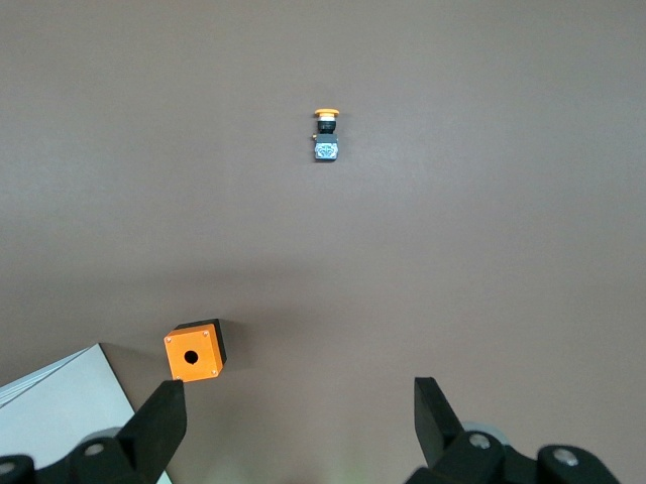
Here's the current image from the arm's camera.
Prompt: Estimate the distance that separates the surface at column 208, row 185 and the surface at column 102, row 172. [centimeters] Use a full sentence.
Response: Taking depth into account, the surface at column 208, row 185 and the surface at column 102, row 172 are 17 cm apart.

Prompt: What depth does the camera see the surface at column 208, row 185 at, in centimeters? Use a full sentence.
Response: The camera is separated from the surface at column 208, row 185 by 64 cm.

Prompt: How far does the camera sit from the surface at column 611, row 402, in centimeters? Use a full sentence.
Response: Along the camera's viewing axis, the surface at column 611, row 402 is 69 cm out.

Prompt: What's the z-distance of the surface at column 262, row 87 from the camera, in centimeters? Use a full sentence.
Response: Along the camera's viewing axis, the surface at column 262, row 87 is 62 cm out.

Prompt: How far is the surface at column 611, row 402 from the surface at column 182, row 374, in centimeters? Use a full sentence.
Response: The direct distance between the surface at column 611, row 402 and the surface at column 182, row 374 works out to 74 cm.

